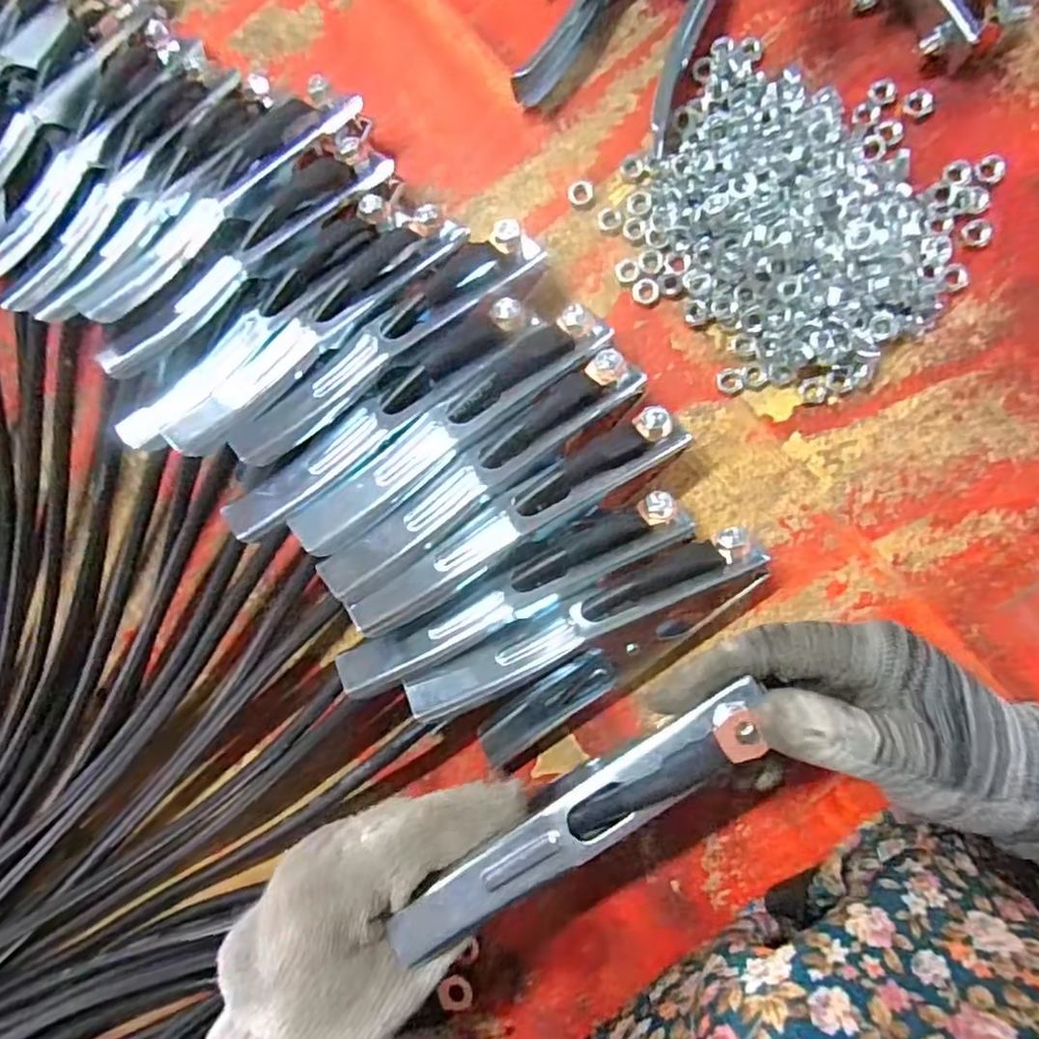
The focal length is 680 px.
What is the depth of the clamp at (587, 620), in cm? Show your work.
Edges: (417, 721), (764, 553)
Real size ≈ 17.2 cm
Size in pixels = √((764 − 417)² + (721 − 553)²) = 386 px
Distance = focal length × real size ÷ size in pixels = 680 × 17.2 ÷ 386 = 30.3 cm
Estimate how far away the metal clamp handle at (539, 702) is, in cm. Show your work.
Edges: (486, 757), (608, 658)
Real size ≈ 7.9 cm
Size in pixels = √((608 − 486)² + (757 − 658)²) = 157 px
Distance = focal length × real size ÷ size in pixels = 680 × 7.9 ÷ 157 = 34.2 cm
